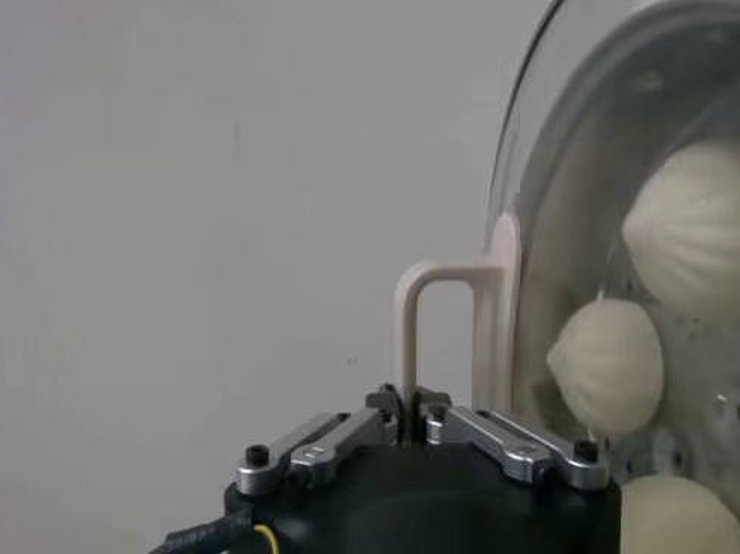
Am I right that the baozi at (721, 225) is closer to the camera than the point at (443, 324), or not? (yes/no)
yes

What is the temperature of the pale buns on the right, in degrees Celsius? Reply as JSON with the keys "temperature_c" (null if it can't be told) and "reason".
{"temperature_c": null, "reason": "The photo doesn't show how warm or cold the buns are."}

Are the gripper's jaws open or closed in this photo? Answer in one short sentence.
The gripper's jaws are closed.

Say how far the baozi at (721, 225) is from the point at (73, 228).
55.8 centimetres

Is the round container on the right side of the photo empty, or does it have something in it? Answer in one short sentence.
It has pale, pleated buns in it.

